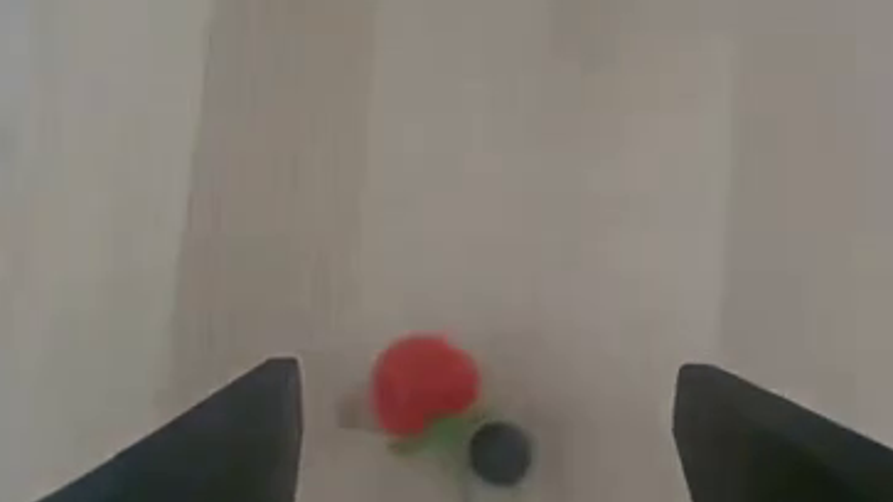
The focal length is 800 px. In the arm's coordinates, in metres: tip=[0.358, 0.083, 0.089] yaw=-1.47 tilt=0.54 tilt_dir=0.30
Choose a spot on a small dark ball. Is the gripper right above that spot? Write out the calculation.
Small dark ball: pixel (503, 444)
Spot straight below the gripper: (508, 412)
Error right in the image ≈ -0.001 m
Error up in the image ≈ -0.008 m
Image right, in the arm's axes = (cos(yaw), sin(yaw)) = (cos(-1.47), sin(-1.47)) = (0.101, -0.995)
Image up, in the arm's axes = (-sin(yaw), cos(yaw)) = (0.995, 0.101)
Move = error right * image right + error up * image up = -0.001 * (0.101, -0.995) + (-0.008) * (0.995, 0.101) = (-0.008, 0.000) m
New position = tip + move = (0.358, 0.083) + (-0.008, 0.000) = (0.350, 0.083) m
Length of the move = sqrt((-0.008)^2 + 0.000^2) = 0.008 m
Lined up (within 0.02 m)? 0.008 < 0.02, so yes
